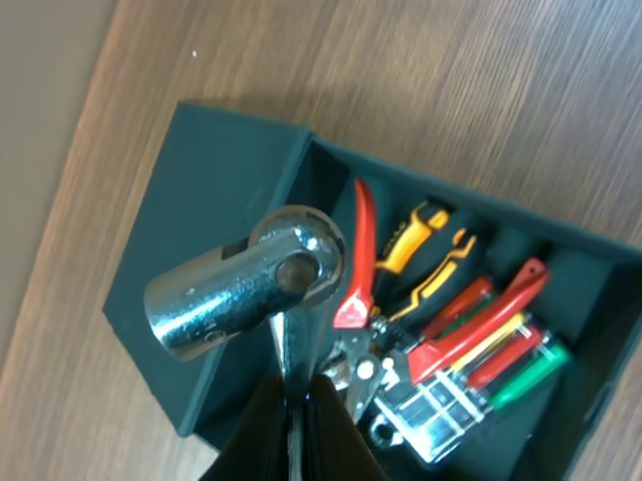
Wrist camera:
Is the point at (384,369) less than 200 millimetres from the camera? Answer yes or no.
No.

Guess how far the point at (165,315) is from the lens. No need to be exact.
73 millimetres.

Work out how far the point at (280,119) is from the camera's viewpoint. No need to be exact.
344 millimetres.

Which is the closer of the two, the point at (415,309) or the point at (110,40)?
The point at (415,309).

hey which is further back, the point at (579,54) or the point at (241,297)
The point at (579,54).

